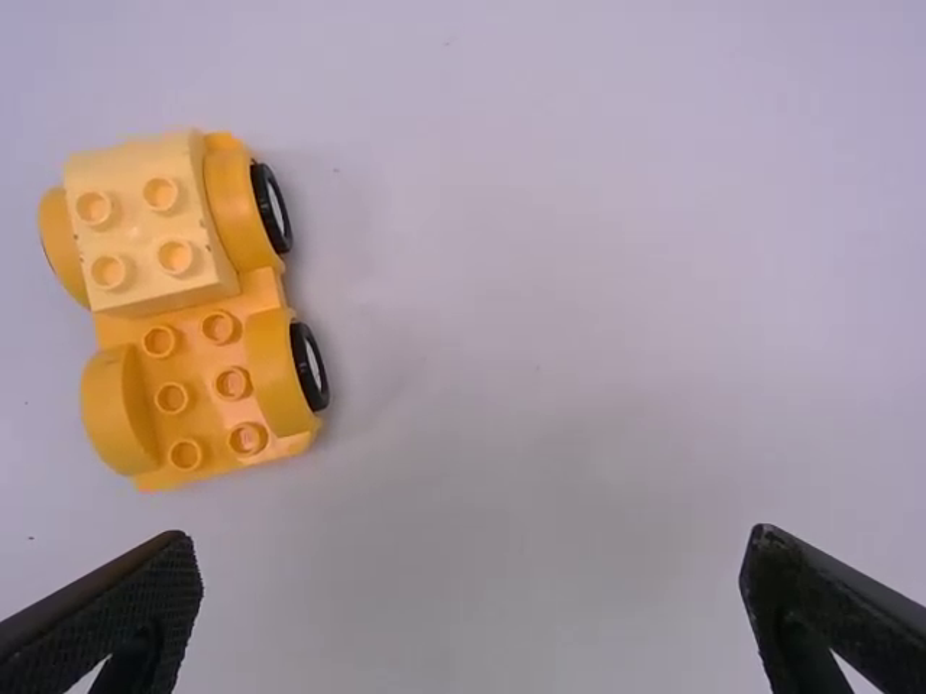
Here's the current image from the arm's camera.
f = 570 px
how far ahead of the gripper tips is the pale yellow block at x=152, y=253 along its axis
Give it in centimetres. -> 7
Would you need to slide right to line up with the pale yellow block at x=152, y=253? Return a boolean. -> False
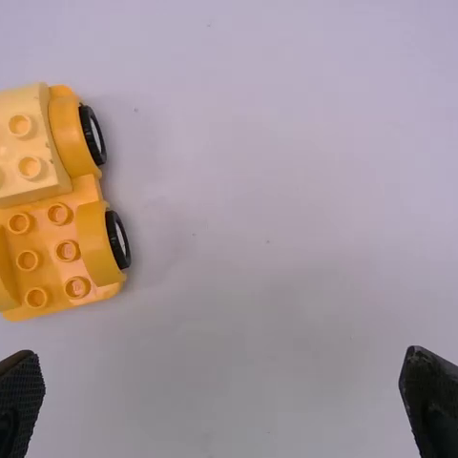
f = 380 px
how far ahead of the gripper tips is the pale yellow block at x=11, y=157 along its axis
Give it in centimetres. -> 7
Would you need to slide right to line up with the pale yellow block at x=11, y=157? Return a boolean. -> False
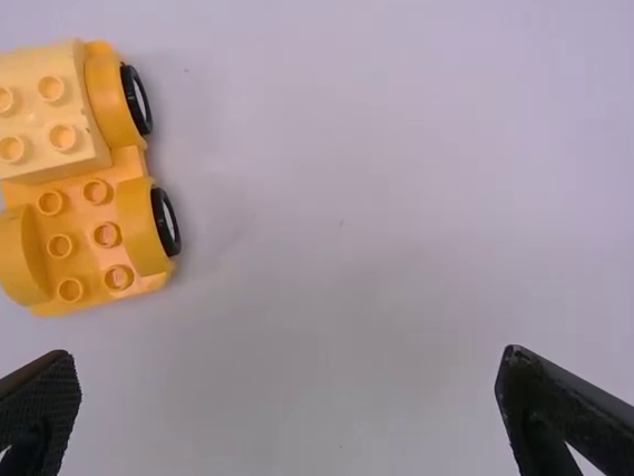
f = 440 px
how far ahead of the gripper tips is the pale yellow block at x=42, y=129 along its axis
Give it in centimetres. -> 7
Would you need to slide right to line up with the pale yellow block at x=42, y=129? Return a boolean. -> False
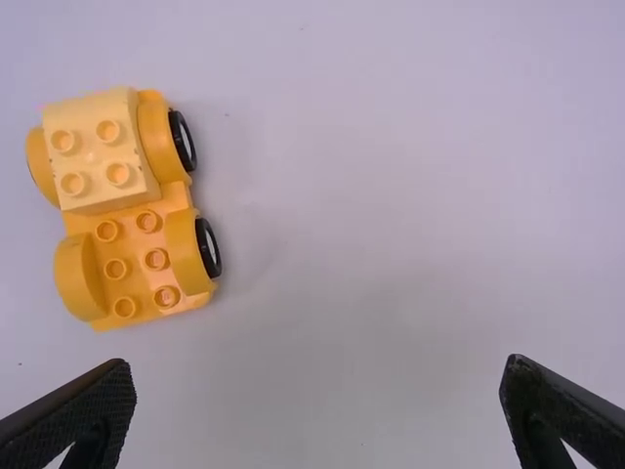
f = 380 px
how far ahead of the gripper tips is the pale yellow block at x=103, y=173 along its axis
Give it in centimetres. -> 6
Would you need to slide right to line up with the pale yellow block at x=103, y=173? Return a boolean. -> False
